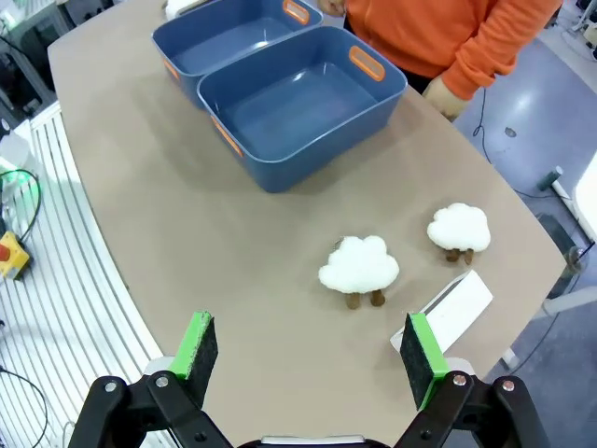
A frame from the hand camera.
### Need the farther of the surface at (x=587, y=280) and the surface at (x=121, y=108) from the camera. Tell me briefly.
The surface at (x=587, y=280) is the farther one.

### How far away from the viewer does the surface at (x=185, y=93) sit? Tell me briefly.
The depth is 56.5 cm.

### Please report the distance between the lens and the surface at (x=275, y=141). Tell me briefly.
About 52.2 cm from the camera.

### How far off is the surface at (x=305, y=193) from whoever took this picture? Tell me briefly.
Estimated at 49.7 cm.

